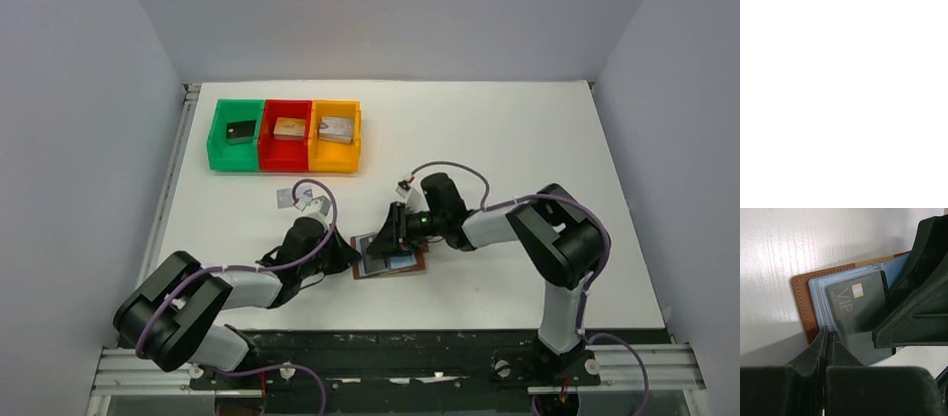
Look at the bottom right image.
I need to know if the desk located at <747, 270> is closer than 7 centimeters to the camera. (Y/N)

N

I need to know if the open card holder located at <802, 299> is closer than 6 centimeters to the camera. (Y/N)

N

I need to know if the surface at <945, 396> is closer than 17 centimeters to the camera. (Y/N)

N

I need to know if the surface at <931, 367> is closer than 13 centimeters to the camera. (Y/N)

N

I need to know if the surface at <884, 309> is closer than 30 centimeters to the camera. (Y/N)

Y

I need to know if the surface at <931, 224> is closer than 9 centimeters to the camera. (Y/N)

N

